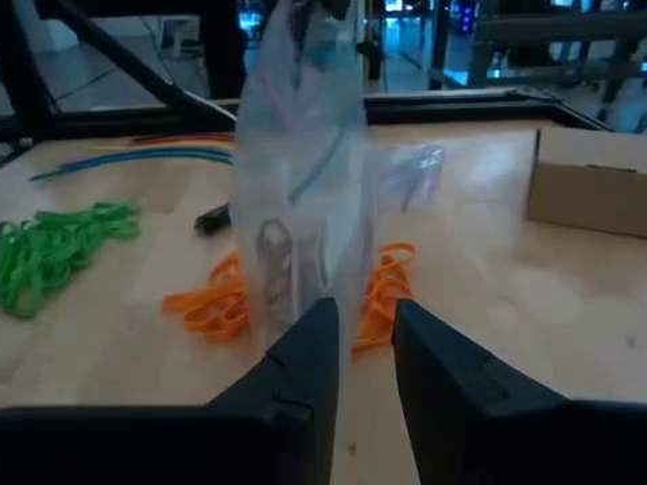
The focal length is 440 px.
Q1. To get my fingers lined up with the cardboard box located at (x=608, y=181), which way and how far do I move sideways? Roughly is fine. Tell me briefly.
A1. Best guess: 21 cm right.

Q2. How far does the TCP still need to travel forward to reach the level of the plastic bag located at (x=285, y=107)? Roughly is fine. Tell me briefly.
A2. 8 cm more.

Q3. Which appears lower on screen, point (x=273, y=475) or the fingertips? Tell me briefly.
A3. Point (x=273, y=475) is lower in the picture.

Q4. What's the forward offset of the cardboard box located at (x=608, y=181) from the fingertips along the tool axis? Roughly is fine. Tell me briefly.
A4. Approximately 23 cm.

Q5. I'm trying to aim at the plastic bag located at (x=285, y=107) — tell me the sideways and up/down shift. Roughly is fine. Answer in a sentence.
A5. 2 cm left and 5 cm up should do it.

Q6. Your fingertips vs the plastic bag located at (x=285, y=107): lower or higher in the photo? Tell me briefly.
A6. The fingertips are lower in the photo.

